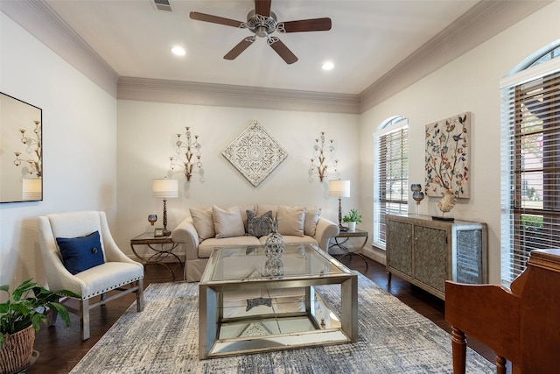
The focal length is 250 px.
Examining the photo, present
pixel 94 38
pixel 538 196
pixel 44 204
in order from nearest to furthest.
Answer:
pixel 538 196
pixel 44 204
pixel 94 38

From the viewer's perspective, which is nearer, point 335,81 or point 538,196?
point 538,196

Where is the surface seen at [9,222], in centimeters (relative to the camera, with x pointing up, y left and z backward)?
(-29, 222, -209)

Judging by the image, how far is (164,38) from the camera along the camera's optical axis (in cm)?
292

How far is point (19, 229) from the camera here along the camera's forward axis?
2188 millimetres

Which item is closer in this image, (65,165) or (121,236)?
(65,165)

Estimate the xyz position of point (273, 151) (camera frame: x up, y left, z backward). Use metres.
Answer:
(0.63, 0.11, -4.45)

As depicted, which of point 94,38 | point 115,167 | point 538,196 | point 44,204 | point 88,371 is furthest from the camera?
point 115,167

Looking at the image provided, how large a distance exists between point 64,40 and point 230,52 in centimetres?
179

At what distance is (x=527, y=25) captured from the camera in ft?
6.76

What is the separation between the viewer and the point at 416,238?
2775 mm

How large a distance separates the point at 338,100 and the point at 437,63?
6.10 ft

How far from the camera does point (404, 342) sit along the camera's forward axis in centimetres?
196

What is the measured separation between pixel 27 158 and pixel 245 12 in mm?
2398

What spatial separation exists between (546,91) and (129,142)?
4.94 meters

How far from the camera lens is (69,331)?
7.02ft

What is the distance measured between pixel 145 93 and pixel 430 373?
188 inches

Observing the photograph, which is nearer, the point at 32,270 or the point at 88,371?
the point at 88,371

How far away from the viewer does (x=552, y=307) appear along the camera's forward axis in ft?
1.98

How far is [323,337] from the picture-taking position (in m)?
1.99

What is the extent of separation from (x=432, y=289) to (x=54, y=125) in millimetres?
4156

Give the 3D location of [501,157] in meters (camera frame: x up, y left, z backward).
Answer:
(0.27, -1.99, -2.28)

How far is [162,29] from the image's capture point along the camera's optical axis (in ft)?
8.98
